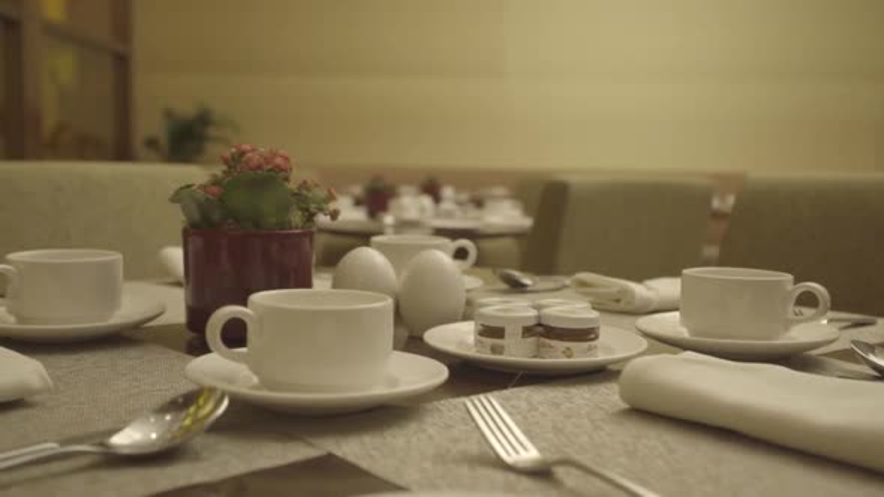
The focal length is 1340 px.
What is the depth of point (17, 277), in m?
0.945
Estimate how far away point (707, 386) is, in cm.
77.3
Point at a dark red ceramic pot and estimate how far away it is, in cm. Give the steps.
Pixel: (241, 270)
Opposite edges: (185, 291), (312, 244)
Size in pixels = √((312 - 185)² + (291 - 244)²) = 135 px
Physical size ≈ 9.7 cm
Distance from the camera = focal length · physical size / size in pixels = 1340 · 9.7 / 135 = 96.3 cm
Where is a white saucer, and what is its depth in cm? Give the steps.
Pixel: (250, 389)
Opposite edges: (185, 374), (439, 383)
Size in pixels = √((439 - 185)² + (383 - 374)²) = 254 px
Physical size ≈ 15.3 cm
Distance from the camera = focal length · physical size / size in pixels = 1340 · 15.3 / 254 = 80.7 cm
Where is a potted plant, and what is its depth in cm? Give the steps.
Pixel: (247, 232)
Opposite edges: (194, 331), (288, 156)
Size in pixels = √((288 - 194)² + (331 - 156)²) = 199 px
Physical size ≈ 14.3 cm
Distance from the camera = focal length · physical size / size in pixels = 1340 · 14.3 / 199 = 96.3 cm
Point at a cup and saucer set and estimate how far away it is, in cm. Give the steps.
Pixel: (313, 352)
Opposite edges: (197, 358), (445, 367)
Size in pixels = √((445 - 197)² + (367 - 358)²) = 248 px
Physical size ≈ 14.5 cm
Distance from the camera = focal length · physical size / size in pixels = 1340 · 14.5 / 248 = 78.3 cm
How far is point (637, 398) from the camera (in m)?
0.790
